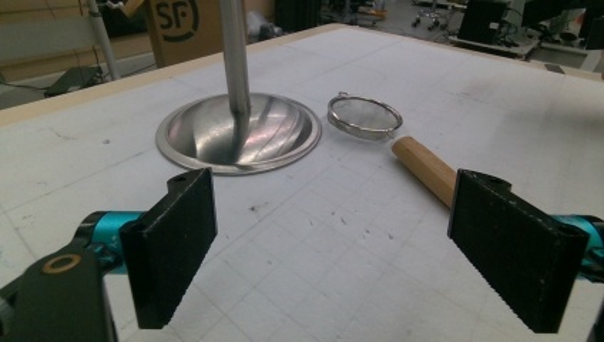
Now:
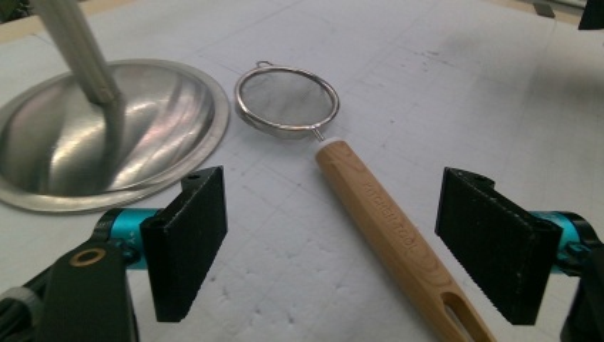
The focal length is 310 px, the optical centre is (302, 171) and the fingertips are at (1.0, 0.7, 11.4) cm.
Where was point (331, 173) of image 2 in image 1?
[405, 155]
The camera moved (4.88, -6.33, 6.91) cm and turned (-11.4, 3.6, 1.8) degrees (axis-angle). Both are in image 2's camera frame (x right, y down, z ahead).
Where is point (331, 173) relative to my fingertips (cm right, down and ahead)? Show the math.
Match in image 1: (405, 155)
Lens distortion: small
With the camera's turn undone = (405, 155) rotated by (11.4, -3.6, -1.8) degrees = (385, 90)
Disparity in y = 90 − 173 = -83 px
Pixels from centre = 90 − 171 = -81 px
Depth = (focal length × move down − pixels from centre × move ahead) ÷ disparity = (310 × (-6.33) − (-81) × 6.91) ÷ (-83) = (-1962.3 − (-559.71)) ÷ (-83) = -1402.59 ÷ (-83) = 16.9 cm
Right of the camera = (x − centre x) × depth ÷ focal length = (331 − 302) × 16.9 ÷ 310 = 1.6 cm
Down from the camera = (y − centre y) × depth ÷ focal length = (173 − 171) × 16.9 ÷ 310 = 0.1 cm
Offset = (right, down, depth) − fingertips = (1.6, 0.1, 16.9) − (1.0, 0.7, 11.4) = (0.6, -0.6, 5.5) cm
Would closing now pinch that exact spot? no
